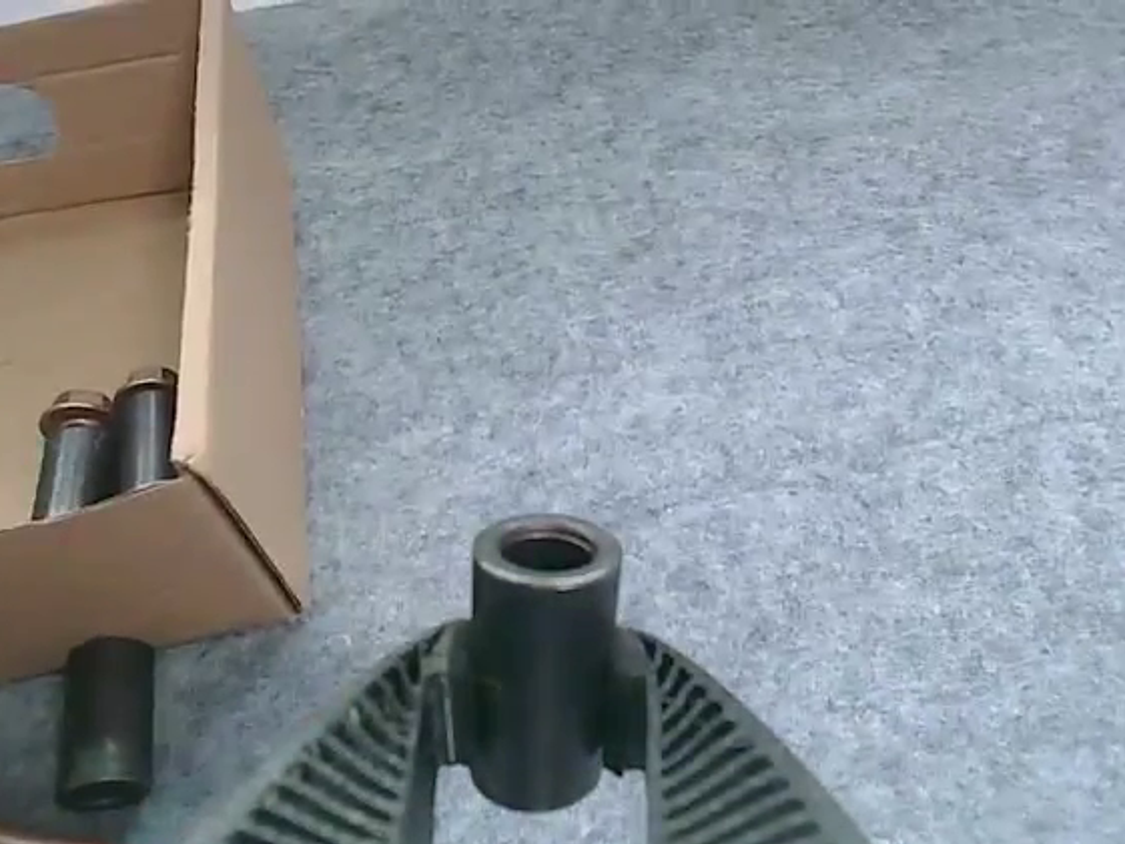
Find the real distance, not the image one, between the spare sleeve at (107, 724) and the black sleeve at (540, 664). Give it in cm.
roughly 13.8 centimetres

Judging by the image, how wide do you think the spare sleeve at (107, 724) is, in cm?
roughly 1.9 centimetres

Check the length of the spare sleeve at (107, 724). Give it in cm.
roughly 3.6 centimetres

Depth to the spare sleeve at (107, 724), please. Give it in cm.
roughly 19.6 centimetres

